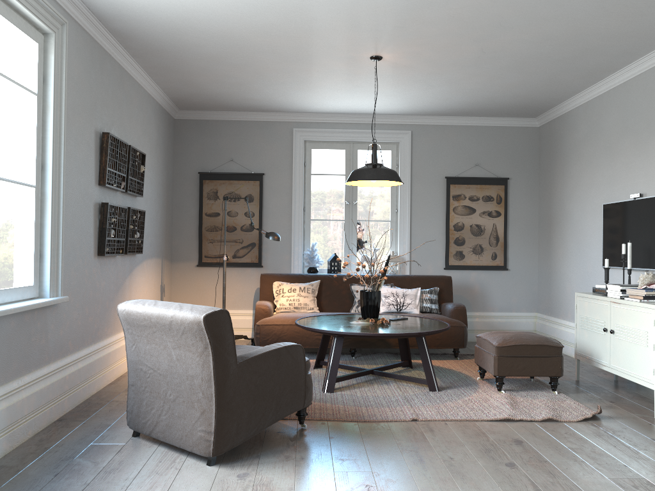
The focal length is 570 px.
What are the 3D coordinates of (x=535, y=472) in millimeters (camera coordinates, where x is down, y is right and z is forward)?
(1153, 1039, 2831)

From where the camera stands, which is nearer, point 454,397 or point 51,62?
point 51,62

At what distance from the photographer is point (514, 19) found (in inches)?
157

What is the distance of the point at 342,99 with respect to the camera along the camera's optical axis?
618 cm

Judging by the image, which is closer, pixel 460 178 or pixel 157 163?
pixel 157 163

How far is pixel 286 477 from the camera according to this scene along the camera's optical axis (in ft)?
8.94

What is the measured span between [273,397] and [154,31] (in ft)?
9.53

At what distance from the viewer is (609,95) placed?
17.7 ft

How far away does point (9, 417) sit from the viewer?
119 inches

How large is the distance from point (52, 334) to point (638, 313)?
396 cm

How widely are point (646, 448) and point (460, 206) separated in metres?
4.04

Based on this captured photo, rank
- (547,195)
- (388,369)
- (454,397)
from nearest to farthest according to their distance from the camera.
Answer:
(454,397) < (388,369) < (547,195)

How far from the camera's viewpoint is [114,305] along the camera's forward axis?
479 cm

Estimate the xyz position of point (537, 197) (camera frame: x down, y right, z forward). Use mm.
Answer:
(-550, 2593, 6999)

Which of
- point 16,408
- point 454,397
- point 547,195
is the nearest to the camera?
point 16,408

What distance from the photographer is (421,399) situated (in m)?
4.15

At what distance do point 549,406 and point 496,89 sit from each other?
3.22 meters

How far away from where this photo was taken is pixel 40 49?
11.4 ft

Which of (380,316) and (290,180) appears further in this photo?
(290,180)

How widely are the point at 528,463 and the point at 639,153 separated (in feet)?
10.5

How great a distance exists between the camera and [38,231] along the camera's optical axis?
11.4 ft

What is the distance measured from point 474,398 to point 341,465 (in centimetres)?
165

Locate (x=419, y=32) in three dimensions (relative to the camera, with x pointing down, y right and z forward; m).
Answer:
(-1.57, 0.69, 4.27)
